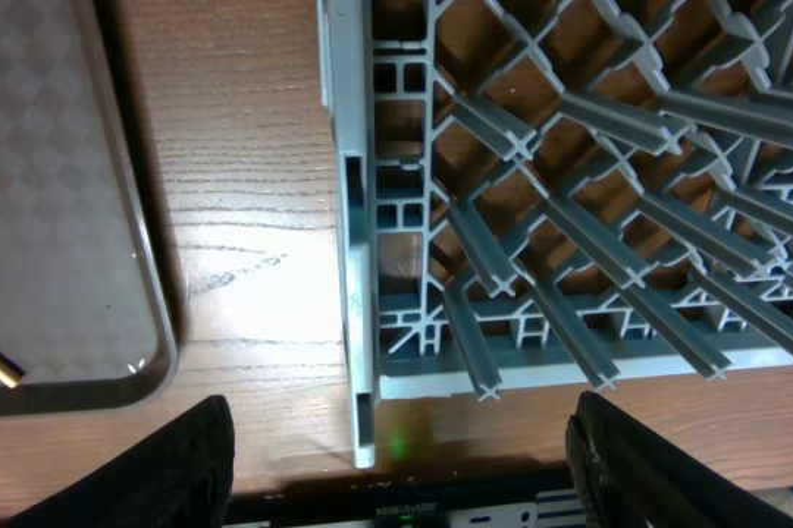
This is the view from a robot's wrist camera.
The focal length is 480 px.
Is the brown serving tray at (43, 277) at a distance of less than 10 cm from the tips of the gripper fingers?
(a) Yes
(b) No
b
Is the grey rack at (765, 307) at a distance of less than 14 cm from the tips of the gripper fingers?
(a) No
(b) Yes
a
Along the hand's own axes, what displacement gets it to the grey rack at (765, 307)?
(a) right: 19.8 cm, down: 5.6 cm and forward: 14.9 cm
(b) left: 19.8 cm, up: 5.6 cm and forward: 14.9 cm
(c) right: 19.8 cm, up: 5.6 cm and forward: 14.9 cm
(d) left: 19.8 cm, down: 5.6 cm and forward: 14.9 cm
a
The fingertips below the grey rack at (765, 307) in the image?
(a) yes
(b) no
a
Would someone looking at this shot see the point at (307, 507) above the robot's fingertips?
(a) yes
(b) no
b
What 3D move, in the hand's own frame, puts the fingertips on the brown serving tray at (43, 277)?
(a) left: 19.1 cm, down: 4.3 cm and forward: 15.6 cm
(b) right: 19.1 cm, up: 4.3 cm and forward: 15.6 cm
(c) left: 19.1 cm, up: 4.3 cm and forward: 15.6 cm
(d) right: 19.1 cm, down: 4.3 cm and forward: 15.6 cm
a
